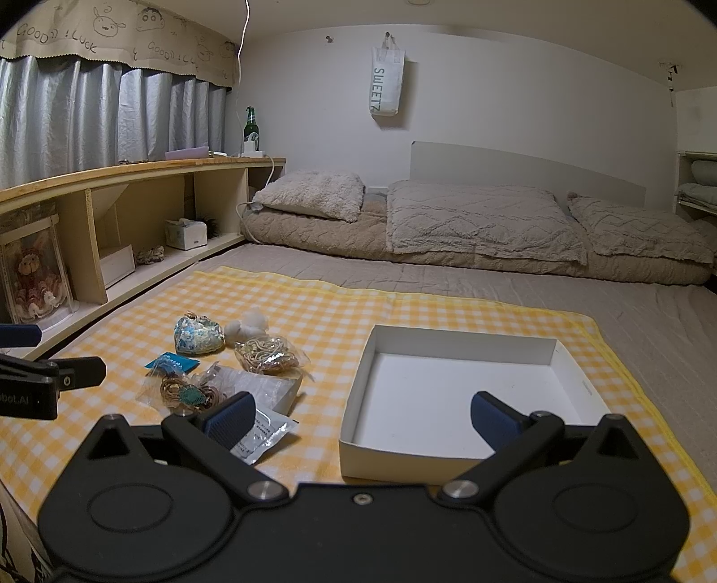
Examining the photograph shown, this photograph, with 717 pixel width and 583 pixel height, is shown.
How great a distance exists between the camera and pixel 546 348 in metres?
0.504

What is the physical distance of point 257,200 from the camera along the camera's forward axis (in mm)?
1102

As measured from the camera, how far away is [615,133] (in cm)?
105.0

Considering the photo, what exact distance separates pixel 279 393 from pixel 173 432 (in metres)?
0.349

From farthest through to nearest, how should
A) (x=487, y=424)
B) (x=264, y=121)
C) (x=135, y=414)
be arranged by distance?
(x=264, y=121) > (x=135, y=414) > (x=487, y=424)

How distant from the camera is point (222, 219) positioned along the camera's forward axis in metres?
1.154

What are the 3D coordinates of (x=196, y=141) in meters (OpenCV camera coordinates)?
(-0.722, -0.726, 1.147)

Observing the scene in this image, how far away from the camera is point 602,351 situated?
0.550m

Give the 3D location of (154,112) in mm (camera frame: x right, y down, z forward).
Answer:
(-774, -727, 869)

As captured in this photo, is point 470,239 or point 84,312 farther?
point 470,239

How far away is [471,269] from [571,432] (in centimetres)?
101.3

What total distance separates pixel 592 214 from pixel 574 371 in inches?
39.00

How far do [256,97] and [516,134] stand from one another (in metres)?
1.185

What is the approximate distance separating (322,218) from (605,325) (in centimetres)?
94.2

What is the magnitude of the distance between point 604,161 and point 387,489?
1.682 meters

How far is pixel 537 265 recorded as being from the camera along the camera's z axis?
3.249ft

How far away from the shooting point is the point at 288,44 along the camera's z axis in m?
1.139

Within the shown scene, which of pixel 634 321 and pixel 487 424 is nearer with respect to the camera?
pixel 487 424

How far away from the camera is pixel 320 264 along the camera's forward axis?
991 millimetres

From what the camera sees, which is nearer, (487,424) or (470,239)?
(487,424)

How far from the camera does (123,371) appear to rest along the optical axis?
407 mm

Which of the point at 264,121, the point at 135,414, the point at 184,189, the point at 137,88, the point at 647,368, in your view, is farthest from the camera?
the point at 264,121

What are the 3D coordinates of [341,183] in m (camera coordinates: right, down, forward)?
(-0.094, -0.468, 1.147)
